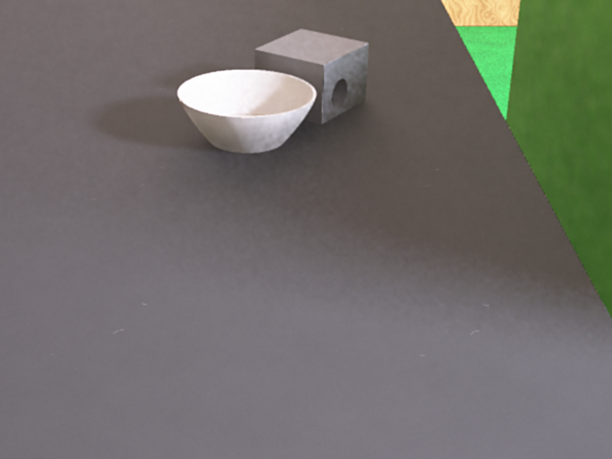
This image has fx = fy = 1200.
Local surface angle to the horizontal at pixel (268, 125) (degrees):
62
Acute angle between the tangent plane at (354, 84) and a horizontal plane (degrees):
90
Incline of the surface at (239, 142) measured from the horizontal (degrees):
54
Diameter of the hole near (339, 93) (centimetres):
2.7
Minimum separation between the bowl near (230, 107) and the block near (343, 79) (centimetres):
0.7
